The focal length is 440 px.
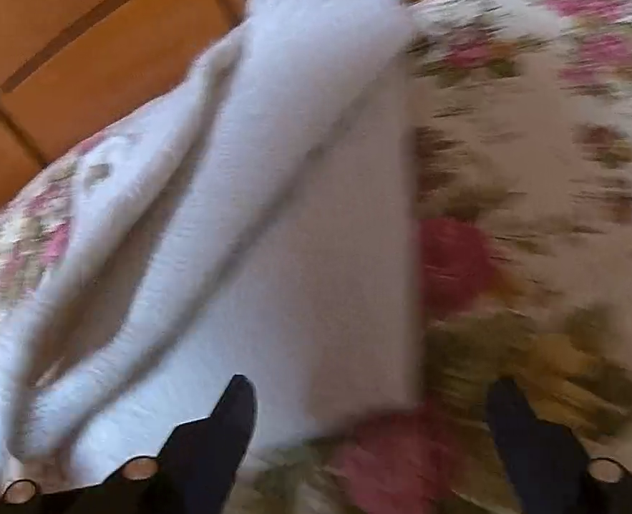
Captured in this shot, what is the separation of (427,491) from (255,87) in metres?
0.244

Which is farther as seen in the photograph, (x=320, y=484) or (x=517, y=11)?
(x=517, y=11)

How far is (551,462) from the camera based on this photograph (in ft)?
0.234

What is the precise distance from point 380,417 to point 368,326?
37mm

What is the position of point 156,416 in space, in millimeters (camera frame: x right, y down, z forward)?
(-75, 72, 185)

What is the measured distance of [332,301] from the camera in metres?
0.182

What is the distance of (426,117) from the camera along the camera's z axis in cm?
25.0

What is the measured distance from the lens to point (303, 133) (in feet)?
0.771

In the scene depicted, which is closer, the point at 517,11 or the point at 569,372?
the point at 569,372

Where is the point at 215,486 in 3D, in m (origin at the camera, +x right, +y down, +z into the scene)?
(-0.023, 0.048, 0.084)

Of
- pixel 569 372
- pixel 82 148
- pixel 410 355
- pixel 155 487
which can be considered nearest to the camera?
pixel 155 487

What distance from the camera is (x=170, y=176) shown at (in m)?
0.262

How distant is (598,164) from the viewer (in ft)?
0.596

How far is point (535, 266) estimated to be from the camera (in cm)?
16.7

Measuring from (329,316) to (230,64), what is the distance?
224 millimetres

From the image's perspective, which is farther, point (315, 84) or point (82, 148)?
point (82, 148)

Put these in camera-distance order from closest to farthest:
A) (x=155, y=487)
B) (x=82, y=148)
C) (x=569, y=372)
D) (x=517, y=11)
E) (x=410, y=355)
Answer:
(x=155, y=487) < (x=569, y=372) < (x=410, y=355) < (x=517, y=11) < (x=82, y=148)

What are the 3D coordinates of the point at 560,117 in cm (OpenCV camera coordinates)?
(13.4, -8.0, 21.0)

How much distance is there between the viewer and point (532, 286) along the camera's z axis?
0.163 meters

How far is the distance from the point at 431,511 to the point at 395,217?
0.128 metres

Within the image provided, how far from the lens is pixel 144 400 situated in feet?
0.628

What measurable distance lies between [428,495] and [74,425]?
17.4cm

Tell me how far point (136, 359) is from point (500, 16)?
13.53 inches
